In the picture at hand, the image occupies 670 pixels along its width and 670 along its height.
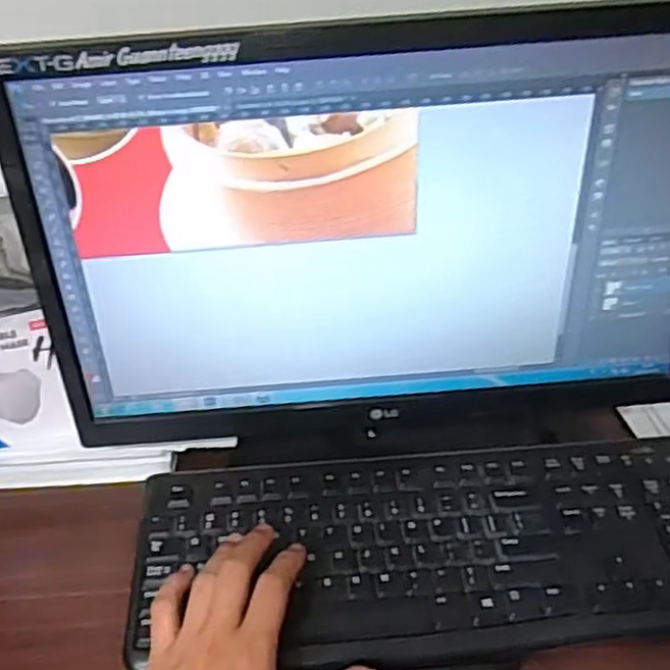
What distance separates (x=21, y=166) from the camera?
405 mm

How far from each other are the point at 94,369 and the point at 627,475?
1.288ft

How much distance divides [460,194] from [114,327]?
0.24m

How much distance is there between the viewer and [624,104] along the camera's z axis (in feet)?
1.38

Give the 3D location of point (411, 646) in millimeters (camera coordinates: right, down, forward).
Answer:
(48, 196, 455)

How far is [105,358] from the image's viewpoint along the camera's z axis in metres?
0.48

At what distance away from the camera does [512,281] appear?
0.49 metres

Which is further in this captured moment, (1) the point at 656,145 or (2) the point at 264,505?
(2) the point at 264,505

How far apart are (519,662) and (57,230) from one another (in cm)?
38.9

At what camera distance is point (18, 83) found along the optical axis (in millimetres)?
380

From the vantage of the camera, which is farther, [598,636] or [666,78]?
[598,636]

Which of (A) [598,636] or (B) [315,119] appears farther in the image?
(A) [598,636]

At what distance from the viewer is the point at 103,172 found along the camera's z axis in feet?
1.35

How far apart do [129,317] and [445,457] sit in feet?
0.84

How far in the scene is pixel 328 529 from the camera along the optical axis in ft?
1.67

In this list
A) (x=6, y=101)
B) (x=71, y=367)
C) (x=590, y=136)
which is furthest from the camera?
(x=71, y=367)

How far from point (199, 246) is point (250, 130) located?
7.9cm

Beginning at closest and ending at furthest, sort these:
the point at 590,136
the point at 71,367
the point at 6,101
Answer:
the point at 6,101
the point at 590,136
the point at 71,367

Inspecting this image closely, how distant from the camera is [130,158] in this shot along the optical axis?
40.9 centimetres

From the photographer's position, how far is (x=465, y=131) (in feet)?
1.49

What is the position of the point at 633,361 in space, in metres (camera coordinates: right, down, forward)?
(0.210, 0.019, 0.519)

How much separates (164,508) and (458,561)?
21.3 centimetres

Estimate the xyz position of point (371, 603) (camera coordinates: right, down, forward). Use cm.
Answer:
(2.4, 17.6, 47.3)
